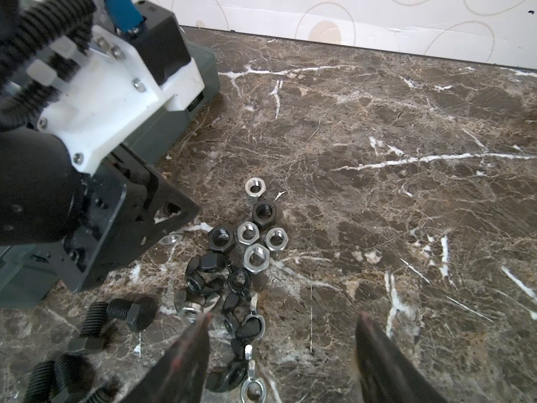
### What left-right shift would put the TCP in line with the black nut at (x=263, y=212)?
20 millimetres left

### What left-right shift would put the TCP in line with the silver nut at (x=256, y=254)?
25 millimetres left

### What left-right shift would put the TCP in line with the black screw at (x=136, y=314)?
114 millimetres left

### What's the camera's distance to the black screw at (x=136, y=314)?
174 millimetres

### Estimate how much forward motion is left before the fingertips draw level with the black nut at (x=263, y=212).
139 millimetres

### Is the gripper going to be short of the silver nut at (x=256, y=254) even after moving 64 millimetres in the direction it points?
yes

